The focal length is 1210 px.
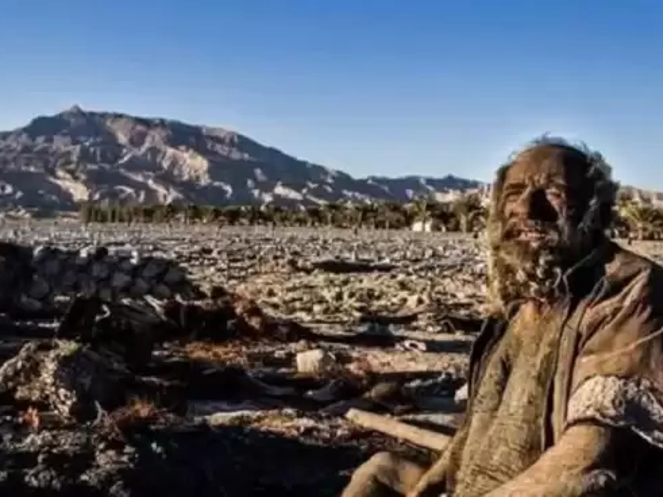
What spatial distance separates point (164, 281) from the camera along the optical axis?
18.7 metres

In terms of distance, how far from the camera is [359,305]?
22902mm

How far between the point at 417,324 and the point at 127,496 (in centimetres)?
1166

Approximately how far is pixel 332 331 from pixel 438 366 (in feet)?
13.2

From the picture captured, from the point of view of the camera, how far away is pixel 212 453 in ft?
30.7

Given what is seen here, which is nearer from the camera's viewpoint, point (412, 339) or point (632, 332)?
point (632, 332)

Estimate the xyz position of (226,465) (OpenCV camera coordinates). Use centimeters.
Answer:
(-79, 163, 912)

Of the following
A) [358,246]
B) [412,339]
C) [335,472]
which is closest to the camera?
[335,472]

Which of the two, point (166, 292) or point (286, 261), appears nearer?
point (166, 292)

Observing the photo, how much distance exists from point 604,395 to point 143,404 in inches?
304

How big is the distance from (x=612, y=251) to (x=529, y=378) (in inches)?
18.2

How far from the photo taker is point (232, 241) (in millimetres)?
68758

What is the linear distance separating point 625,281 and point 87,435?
6.76 m

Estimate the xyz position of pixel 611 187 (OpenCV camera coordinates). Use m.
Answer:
(0.84, -0.18, 3.62)

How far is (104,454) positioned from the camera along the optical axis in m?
8.86

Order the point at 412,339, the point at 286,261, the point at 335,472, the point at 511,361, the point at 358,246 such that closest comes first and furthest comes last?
the point at 511,361, the point at 335,472, the point at 412,339, the point at 286,261, the point at 358,246

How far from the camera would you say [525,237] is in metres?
3.54

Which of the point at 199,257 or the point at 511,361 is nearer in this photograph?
the point at 511,361

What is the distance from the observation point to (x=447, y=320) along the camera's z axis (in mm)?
19042

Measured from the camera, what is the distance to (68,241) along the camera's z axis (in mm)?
62068

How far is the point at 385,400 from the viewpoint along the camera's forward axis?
1159 cm

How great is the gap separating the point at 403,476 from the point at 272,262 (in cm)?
3633

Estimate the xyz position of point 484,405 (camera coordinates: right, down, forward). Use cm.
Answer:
(50, 51, 394)
